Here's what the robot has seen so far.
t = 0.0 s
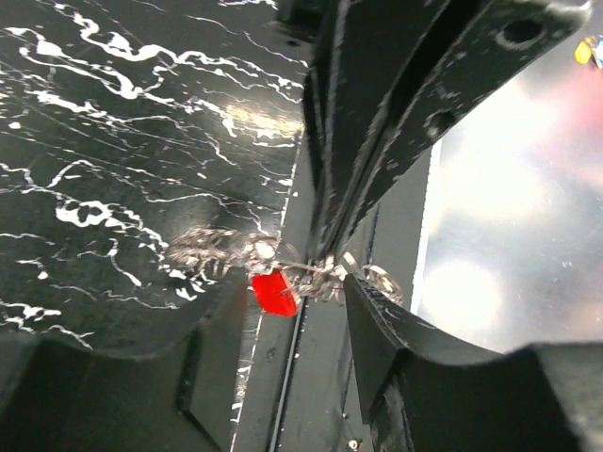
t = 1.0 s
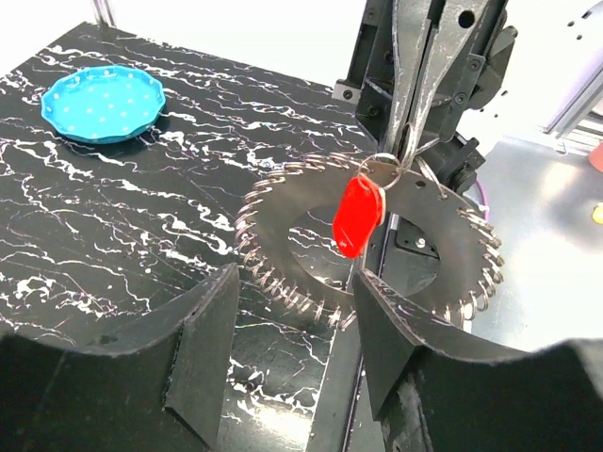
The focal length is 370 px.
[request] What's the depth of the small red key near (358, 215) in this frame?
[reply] About 0.147 m
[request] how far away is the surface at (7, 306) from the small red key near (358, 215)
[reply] About 0.482 m
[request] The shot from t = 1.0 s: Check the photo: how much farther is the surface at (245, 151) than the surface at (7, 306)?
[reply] About 0.191 m
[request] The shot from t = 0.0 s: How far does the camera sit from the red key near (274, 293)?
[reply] About 0.180 m
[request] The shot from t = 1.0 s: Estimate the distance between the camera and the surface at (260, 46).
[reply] About 0.777 m
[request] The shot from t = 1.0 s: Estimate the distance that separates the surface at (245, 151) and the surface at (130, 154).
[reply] About 0.185 m
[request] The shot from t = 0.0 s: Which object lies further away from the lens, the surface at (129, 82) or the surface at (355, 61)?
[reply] The surface at (129, 82)
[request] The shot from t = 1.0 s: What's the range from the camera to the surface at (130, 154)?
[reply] About 0.591 m
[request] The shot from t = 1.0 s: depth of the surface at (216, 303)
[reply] About 0.114 m
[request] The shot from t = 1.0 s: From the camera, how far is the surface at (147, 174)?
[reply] About 0.572 m
